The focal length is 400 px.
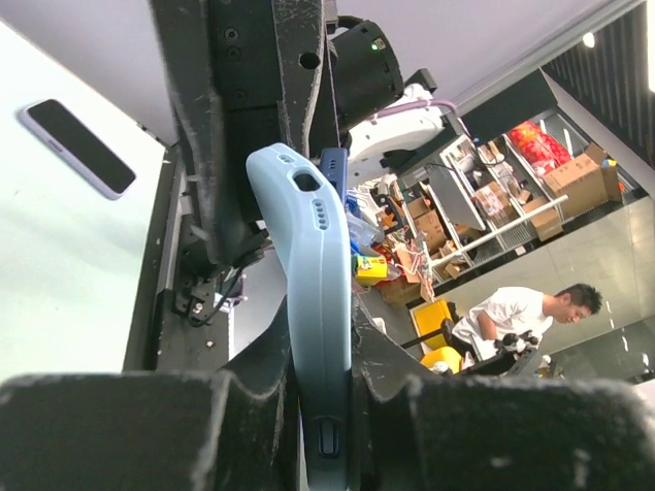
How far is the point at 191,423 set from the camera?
3.4 cm

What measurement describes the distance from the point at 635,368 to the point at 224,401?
5.064 meters

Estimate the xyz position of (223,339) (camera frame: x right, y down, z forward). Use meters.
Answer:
(-0.156, 0.141, 0.602)

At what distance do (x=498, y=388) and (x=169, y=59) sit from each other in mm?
166

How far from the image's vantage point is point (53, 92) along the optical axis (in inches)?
22.55

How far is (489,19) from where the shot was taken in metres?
0.744

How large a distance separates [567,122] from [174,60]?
4.990m

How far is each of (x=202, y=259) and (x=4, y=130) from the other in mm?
280

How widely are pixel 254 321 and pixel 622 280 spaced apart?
4.528 meters

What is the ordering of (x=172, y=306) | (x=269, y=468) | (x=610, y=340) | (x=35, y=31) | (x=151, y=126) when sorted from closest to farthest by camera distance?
(x=269, y=468) < (x=172, y=306) < (x=35, y=31) < (x=151, y=126) < (x=610, y=340)

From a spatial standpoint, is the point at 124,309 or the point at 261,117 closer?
the point at 261,117

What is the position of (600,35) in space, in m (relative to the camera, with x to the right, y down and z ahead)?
(2.389, -1.835, 3.486)

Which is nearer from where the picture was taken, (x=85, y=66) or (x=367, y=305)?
(x=85, y=66)

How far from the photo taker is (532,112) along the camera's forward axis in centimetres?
96.5

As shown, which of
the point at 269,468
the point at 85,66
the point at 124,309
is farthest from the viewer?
the point at 85,66

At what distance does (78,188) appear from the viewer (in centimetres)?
52.6

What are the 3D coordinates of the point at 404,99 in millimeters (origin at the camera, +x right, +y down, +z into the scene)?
(84, -159, 439)

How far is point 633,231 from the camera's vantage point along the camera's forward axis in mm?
3829

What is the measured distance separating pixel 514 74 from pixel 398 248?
3.154 metres

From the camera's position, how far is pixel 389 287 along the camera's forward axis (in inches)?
155.67

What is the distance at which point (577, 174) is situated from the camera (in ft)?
12.295

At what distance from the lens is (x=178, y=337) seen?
53.7 centimetres

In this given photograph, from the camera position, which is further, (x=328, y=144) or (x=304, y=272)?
(x=328, y=144)
